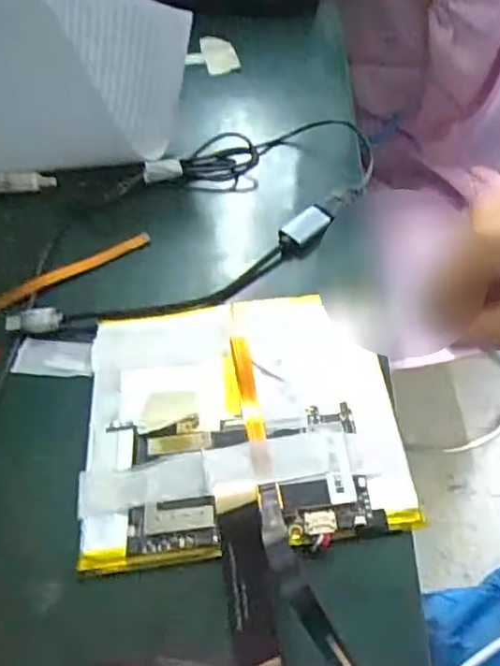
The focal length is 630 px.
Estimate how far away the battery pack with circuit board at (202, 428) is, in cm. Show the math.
Edge pixels: (77, 500), (419, 500)
Actual size: about 14.6 cm
Apparent size = 419 - 77 = 342 px
Depth = focal length * actual size / apparent size = 630 * 14.6 / 342 = 26.9 cm
